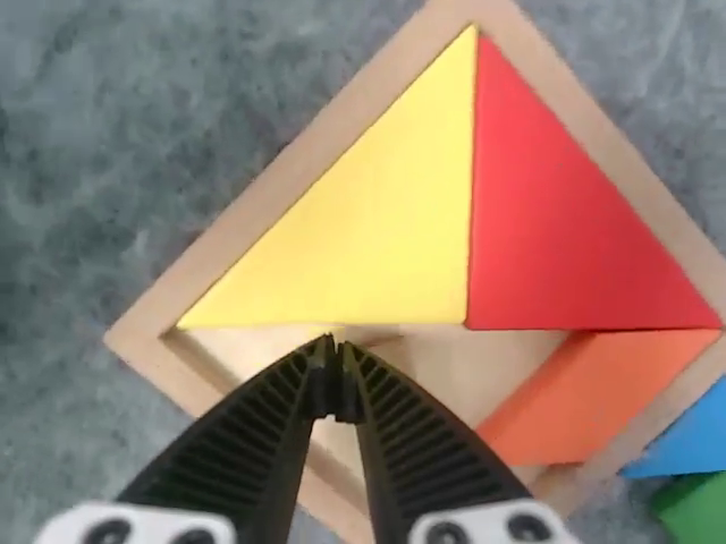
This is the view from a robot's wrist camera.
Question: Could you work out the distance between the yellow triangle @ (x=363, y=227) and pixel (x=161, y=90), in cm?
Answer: 5.5 centimetres

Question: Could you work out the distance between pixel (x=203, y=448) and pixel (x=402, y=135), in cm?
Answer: 7.5 centimetres

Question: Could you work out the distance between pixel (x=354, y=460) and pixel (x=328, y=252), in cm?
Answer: 5.8 centimetres

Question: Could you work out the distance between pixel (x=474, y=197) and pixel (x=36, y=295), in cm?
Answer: 10.5 centimetres

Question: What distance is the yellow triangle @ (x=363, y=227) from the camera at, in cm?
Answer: 11.7 centimetres

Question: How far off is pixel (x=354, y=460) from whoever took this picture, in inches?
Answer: 5.4 inches

